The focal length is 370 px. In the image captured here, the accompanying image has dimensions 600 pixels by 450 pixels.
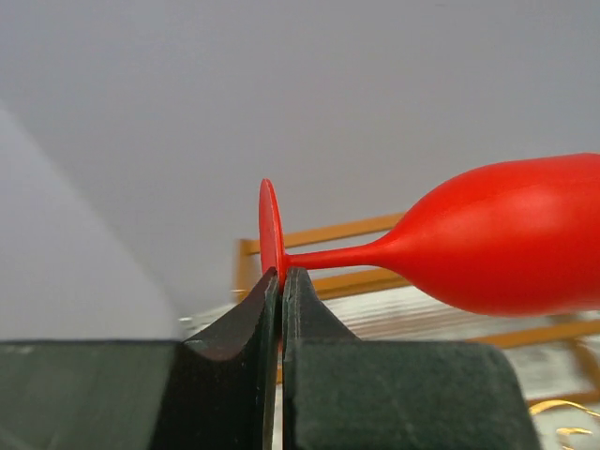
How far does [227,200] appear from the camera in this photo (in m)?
0.63

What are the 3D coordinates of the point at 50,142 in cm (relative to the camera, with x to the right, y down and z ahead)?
(-35.1, -12.2, 50.4)

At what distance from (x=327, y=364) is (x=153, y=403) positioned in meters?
0.01

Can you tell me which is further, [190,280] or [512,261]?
[190,280]

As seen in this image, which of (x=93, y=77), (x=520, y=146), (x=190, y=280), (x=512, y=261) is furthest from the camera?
(x=190, y=280)

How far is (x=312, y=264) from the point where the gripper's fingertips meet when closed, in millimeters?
16

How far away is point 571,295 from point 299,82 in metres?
0.44

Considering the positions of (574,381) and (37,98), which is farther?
(574,381)

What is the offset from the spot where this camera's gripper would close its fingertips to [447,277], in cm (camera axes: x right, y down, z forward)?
(7.0, 0.2, 1.0)

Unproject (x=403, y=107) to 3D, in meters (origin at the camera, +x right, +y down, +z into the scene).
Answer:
(0.153, -0.187, 0.558)

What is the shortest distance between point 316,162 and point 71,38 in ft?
1.19

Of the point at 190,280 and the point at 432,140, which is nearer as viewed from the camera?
the point at 432,140

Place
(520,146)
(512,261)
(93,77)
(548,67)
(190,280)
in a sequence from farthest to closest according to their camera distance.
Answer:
(190,280)
(520,146)
(548,67)
(93,77)
(512,261)

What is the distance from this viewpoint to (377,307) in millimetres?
735

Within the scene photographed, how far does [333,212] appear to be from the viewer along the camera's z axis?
68.1 centimetres

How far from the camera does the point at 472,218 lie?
0.16 metres

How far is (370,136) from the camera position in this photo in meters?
0.58

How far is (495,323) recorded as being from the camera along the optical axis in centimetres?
66.4

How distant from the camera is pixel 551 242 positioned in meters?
0.15

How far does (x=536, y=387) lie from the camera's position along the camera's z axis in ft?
1.90

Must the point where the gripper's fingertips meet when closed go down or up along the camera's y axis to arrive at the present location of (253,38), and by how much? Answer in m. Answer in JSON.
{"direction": "up", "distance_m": 0.261}

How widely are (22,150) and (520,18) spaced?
688mm

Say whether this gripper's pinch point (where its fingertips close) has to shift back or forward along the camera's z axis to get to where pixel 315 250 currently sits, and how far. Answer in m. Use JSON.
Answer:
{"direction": "forward", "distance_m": 0.362}

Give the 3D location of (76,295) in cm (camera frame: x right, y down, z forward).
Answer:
(-31.5, 9.1, 50.5)

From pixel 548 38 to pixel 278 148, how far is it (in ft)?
1.37

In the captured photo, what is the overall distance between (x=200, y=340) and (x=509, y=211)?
0.14m

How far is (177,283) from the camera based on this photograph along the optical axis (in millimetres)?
751
